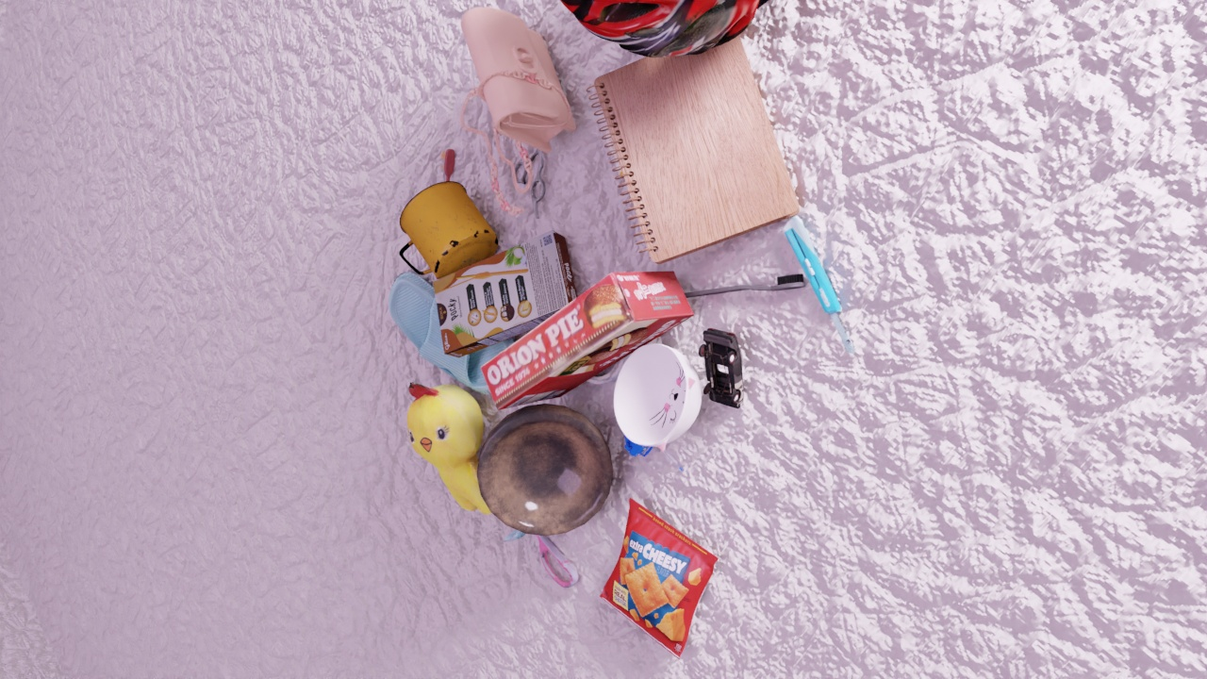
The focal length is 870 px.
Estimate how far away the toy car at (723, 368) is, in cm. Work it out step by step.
Endpoints: (721, 330), (721, 404)
Physical size ≈ 7.9 cm
Apparent size = 404 - 330 = 74 px
Distance from the camera = focal length * physical size / apparent size = 870 * 7.9 / 74 = 92.9 cm
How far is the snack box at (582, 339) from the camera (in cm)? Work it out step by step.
Endpoints: (490, 394), (677, 278)
Physical size ≈ 24.9 cm
Apparent size = sqrt((677 - 490)^2 + (394 - 278)^2) = 220 px
Distance from the camera = focal length * physical size / apparent size = 870 * 24.9 / 220 = 98.5 cm
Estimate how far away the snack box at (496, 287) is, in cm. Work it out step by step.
Endpoints: (438, 319), (571, 268)
Physical size ≈ 18.0 cm
Apparent size = sqrt((571 - 438)^2 + (319 - 268)^2) = 142 px
Distance from the camera = focal length * physical size / apparent size = 870 * 18.0 / 142 = 110.3 cm
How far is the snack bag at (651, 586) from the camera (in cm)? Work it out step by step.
Endpoints: (629, 499), (681, 655)
Physical size ≈ 19.3 cm
Apparent size = sqrt((681 - 629)^2 + (655 - 499)^2) = 164 px
Distance from the camera = focal length * physical size / apparent size = 870 * 19.3 / 164 = 102.4 cm
